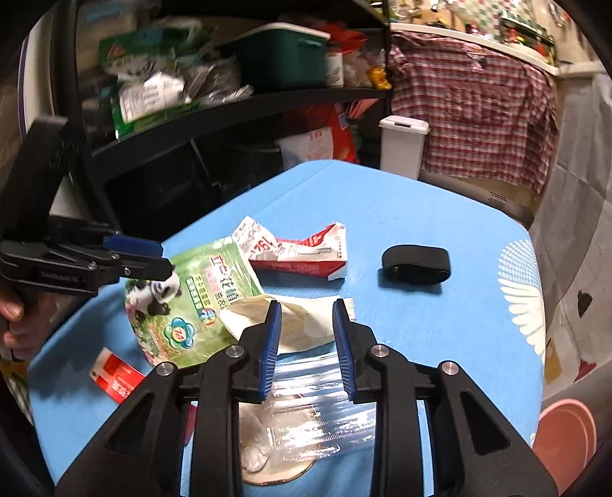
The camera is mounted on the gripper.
The surface at column 493, row 253 appears at a camera distance of 23.9 cm.
The surface at column 402, row 158 appears at a camera distance of 84.1 cm.
The surface at column 138, row 94 appears at a camera distance of 20.8 cm.
The surface at column 430, row 139 appears at a camera distance of 87.6 cm.
The surface at column 480, row 231 appears at a camera distance of 27.5 cm.
The surface at column 235, row 333 appears at a camera distance of 15.5 cm.
